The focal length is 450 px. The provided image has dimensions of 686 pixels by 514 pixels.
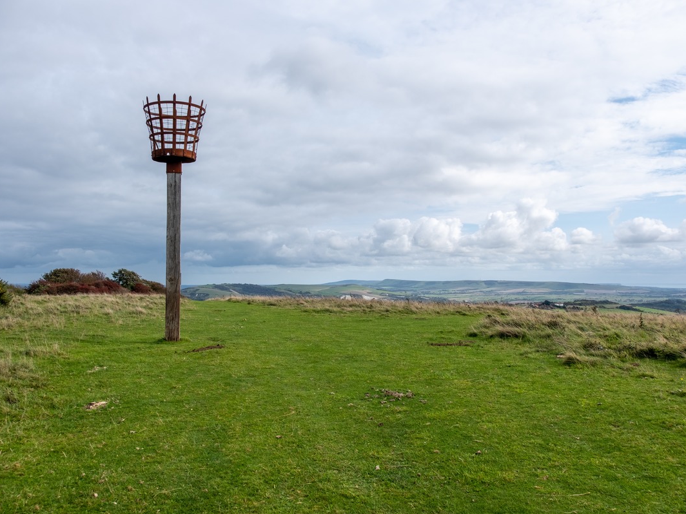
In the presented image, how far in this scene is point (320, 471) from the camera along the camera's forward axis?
18.9 feet

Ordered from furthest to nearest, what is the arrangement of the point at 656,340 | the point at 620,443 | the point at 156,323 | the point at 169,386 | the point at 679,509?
the point at 156,323
the point at 656,340
the point at 169,386
the point at 620,443
the point at 679,509

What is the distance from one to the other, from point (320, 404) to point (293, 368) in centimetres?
317

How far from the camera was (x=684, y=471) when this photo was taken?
5.54 metres

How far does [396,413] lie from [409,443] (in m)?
1.31

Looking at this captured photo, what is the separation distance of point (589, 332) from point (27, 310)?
23.6 metres

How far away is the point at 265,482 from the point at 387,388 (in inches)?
180

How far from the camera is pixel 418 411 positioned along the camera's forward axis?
8032 millimetres

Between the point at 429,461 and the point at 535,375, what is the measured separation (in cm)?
578

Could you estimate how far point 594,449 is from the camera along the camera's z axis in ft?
20.6

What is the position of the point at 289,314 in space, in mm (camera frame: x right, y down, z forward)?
(-3290, 3508, 27610)

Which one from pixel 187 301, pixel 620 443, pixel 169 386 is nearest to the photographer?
pixel 620 443

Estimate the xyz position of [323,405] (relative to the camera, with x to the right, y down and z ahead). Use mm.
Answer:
(-366, 2776, 8408)

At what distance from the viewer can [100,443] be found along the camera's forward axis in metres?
6.55

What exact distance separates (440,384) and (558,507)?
5088mm

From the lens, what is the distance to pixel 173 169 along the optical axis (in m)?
14.7

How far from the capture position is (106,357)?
11.8 meters

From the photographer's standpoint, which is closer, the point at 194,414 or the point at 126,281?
the point at 194,414

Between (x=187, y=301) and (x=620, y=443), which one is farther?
(x=187, y=301)

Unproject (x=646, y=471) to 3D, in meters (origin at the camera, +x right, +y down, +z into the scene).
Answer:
(3.78, 2.68, 5.58)

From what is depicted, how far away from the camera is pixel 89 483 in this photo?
5419mm

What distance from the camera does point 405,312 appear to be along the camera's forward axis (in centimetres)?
2815
